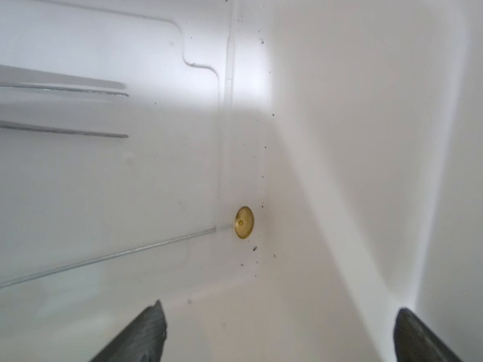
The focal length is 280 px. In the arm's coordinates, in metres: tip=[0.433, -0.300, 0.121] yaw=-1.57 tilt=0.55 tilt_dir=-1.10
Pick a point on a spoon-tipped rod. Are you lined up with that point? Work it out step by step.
Spoon-tipped rod: pixel (71, 267)
Where the gripper would land: (202, 218)
Error right in the picture ≈ -0.071 m
Error up in the picture ≈ -0.012 m
Picture right, in the arm's axes = (cos(yaw), sin(yaw)) = (cos(-1.57), sin(-1.57)) = (0.001, -1.000)
Picture up, in the arm's axes = (-sin(yaw), cos(yaw)) = (1.000, 0.001)
Move = error right × picture right + error up × picture up = -0.071 × (0.001, -1.000) + (-0.012) × (1.000, 0.001) = (-0.012, 0.071) m
Goal = tip + move = (0.433, -0.300) + (-0.012, 0.071) = (0.421, -0.229) m
Length of the move = √((-0.012)² + 0.071²) = 0.072 m
Lined up (within 0.02 m)? 0.072 ≥ 0.02, so no
